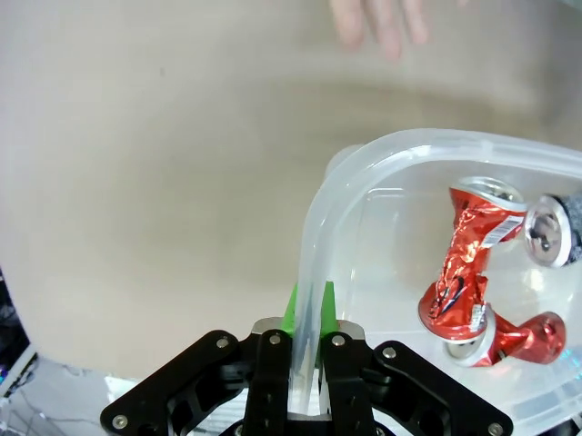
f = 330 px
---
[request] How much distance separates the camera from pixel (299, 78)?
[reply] ~0.301 meters.
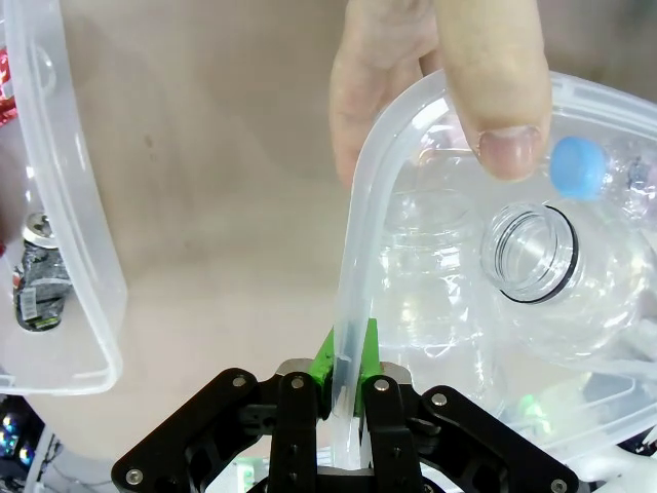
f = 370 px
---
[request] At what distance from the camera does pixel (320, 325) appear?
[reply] ~0.362 meters.
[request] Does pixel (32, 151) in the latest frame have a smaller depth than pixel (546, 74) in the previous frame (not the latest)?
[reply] Yes.
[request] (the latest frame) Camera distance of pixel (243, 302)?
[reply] ~0.337 meters.
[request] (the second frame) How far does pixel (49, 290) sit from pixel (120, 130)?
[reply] ~0.161 meters.
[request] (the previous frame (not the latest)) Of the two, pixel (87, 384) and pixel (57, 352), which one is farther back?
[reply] Pixel (87, 384).
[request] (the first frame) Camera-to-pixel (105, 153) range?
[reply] ~0.320 meters.
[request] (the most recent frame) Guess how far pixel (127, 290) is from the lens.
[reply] ~0.314 meters.
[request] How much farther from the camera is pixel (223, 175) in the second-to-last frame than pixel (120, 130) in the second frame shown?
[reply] 0.085 meters.
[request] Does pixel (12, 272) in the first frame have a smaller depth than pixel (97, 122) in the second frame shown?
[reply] No.
